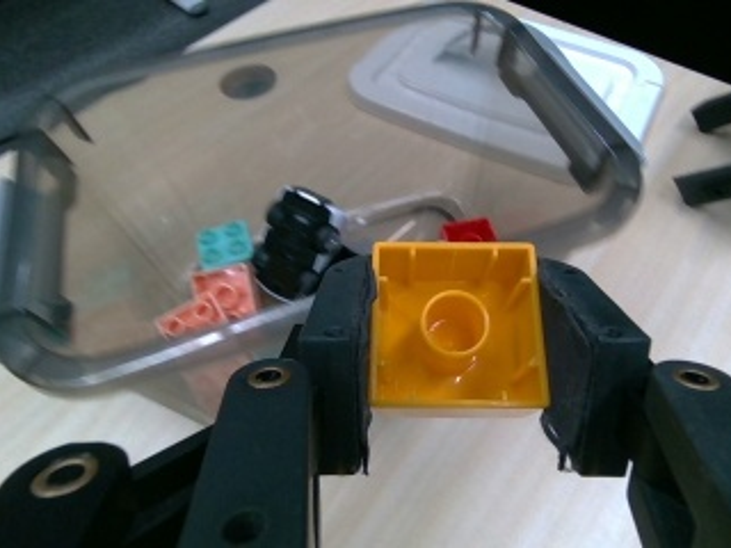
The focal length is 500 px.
Prompt: Is the teal brick located at (x=222, y=243) closer to the left or right edge of the photo?
Response: left

Prompt: If I push the teal brick located at (x=222, y=243) from its right side, will it move toward the centre or away from the centre of the photo?
Response: away from the centre

Prompt: To shrink the gap between the red brick located at (x=469, y=229) and the black wheel, which way in the picture should the red brick located at (x=469, y=229) be slid, right or left?
Response: left

Prompt: In a horizontally flipped copy of this photo, which side of the black wheel would the red brick located at (x=469, y=229) be on: right or left?
Response: left

